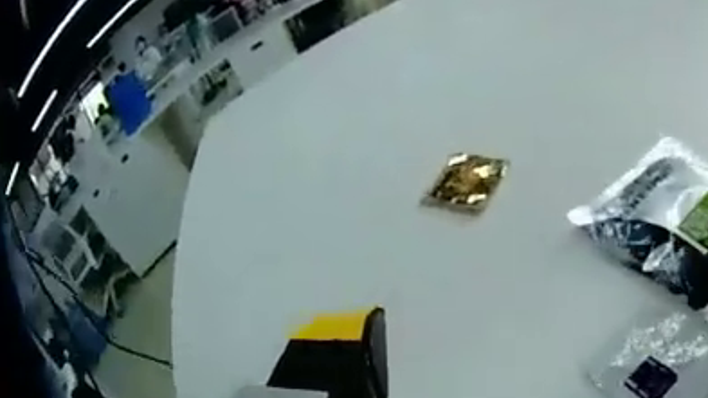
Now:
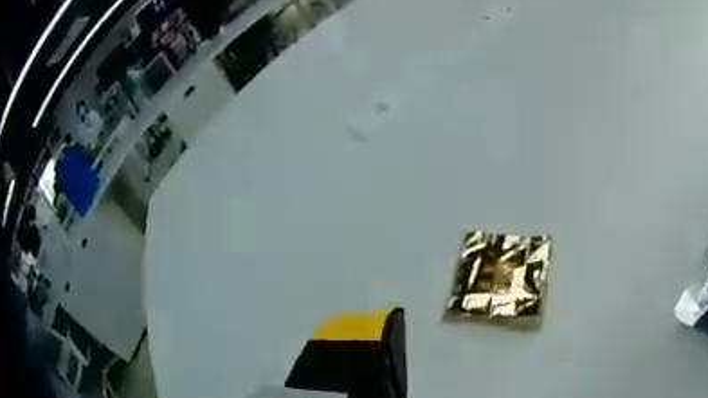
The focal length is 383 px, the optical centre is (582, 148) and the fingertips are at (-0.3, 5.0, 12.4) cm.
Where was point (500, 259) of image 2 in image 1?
[470, 170]
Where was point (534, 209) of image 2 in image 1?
[505, 143]
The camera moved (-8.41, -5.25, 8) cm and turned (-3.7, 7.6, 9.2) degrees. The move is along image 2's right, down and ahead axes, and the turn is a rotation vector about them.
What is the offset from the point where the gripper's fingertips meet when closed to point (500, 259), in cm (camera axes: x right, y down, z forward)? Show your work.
In image 1: (470, 170)
Lens distortion: small
With the camera's turn undone = (470, 170) rotated by (3.7, -7.6, -9.2) degrees = (416, 168)
Disparity in y = 168 − 259 = -91 px
Pixels from centre = 168 − 148 = 20 px
Depth = (focal length × move down − pixels from centre × move ahead) ÷ disparity = (383 × (-5.25) − 20 × 8) ÷ (-91) = (-2010.75 − 160) ÷ (-91) = -2170.75 ÷ (-91) = 23.9 cm
Right of the camera ≈ -5.3 cm
Down from the camera ≈ 7.2 cm
Offset = (right, down, depth) − fingertips = (-5.3, 7.2, 23.9) − (-0.3, 5.0, 12.4) = (-5.0, 2.2, 11.5) cm
Between the fingers? no
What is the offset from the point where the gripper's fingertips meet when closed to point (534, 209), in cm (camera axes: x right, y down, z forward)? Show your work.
In image 1: (505, 143)
Lens distortion: small
With the camera's turn undone = (505, 143) rotated by (3.7, -7.6, -9.2) degrees = (449, 135)
Disparity in x = 449 − 534 = -85 px
Pixels from centre = 449 − 582 = -133 px
Depth = (focal length × move right − pixels from centre × move ahead) ÷ disparity = (383 × (-8.41) − (-133) × 8) ÷ (-85) = (-3221.03 − (-1064)) ÷ (-85) = -2157.03 ÷ (-85) = 25.4 cm
Right of the camera = (x − centre x) × depth ÷ focal length = (534 − 582) × 25.4 ÷ 383 = -3.2 cm
Down from the camera = (y − centre y) × depth ÷ focal length = (209 − 148) × 25.4 ÷ 383 = 4.0 cm
Offset = (right, down, depth) − fingertips = (-3.2, 4.0, 25.4) − (-0.3, 5.0, 12.4) = (-2.9, -1.0, 13.0) cm
Between the fingers? no
